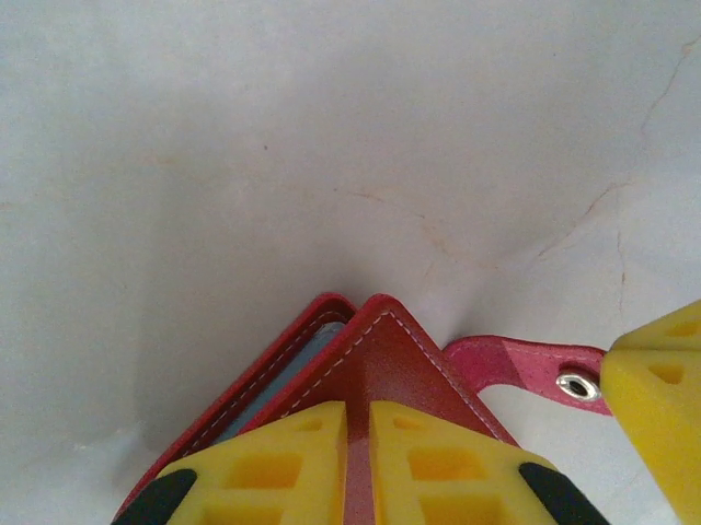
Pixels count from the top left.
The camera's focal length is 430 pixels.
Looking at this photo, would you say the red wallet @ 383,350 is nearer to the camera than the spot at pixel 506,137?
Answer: Yes.
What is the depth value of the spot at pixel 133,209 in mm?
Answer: About 84mm.
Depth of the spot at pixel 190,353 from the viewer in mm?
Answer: About 96mm.
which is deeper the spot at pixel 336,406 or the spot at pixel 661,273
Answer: The spot at pixel 661,273.
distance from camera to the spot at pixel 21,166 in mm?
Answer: About 76mm.
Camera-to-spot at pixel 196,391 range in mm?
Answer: About 98mm.
